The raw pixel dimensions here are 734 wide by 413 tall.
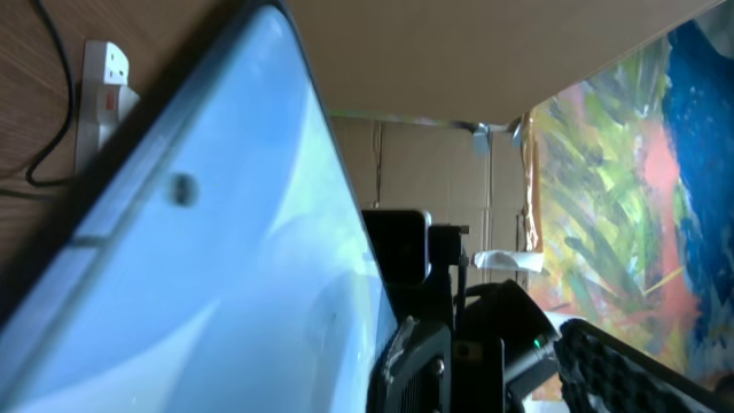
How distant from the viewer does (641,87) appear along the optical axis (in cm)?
108.1

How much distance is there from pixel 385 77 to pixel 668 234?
98.9cm

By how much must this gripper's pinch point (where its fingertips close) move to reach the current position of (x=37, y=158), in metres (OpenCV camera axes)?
(-0.325, -0.081, 0.268)

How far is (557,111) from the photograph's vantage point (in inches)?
40.90

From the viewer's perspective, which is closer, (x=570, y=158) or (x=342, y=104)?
(x=342, y=104)

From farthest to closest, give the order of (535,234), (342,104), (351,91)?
(535,234)
(342,104)
(351,91)

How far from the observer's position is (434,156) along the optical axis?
97.4 cm

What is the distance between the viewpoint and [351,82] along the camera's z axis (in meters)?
0.74

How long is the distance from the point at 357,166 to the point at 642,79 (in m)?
0.89

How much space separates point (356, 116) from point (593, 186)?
2.299 ft

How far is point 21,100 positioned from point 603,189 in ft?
4.02

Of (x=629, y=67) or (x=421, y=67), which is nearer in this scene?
(x=421, y=67)

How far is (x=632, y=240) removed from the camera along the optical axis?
3.509 ft

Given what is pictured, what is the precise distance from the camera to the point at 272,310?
60mm

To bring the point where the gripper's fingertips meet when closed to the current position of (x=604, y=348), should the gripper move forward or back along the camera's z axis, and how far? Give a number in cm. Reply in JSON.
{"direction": "back", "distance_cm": 1.9}

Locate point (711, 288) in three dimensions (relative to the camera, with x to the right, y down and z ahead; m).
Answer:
(1.029, 0.244, 1.105)

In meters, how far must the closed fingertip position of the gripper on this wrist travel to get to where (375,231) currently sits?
0.12

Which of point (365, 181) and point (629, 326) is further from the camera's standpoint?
point (629, 326)

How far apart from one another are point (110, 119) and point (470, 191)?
802 millimetres

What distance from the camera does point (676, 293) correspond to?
108.8cm

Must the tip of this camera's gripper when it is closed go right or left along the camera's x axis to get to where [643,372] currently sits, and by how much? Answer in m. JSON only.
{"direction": "right", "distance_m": 0.051}

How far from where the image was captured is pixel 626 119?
3.519ft

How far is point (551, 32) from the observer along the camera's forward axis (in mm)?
526

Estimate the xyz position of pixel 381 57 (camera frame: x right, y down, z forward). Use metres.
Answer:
(0.022, -0.253, 0.630)

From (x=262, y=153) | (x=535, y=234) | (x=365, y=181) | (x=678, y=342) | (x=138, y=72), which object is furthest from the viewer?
(x=678, y=342)

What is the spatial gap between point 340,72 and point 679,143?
3.476 feet

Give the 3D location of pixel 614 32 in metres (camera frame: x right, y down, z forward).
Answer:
(0.345, -0.245, 0.517)
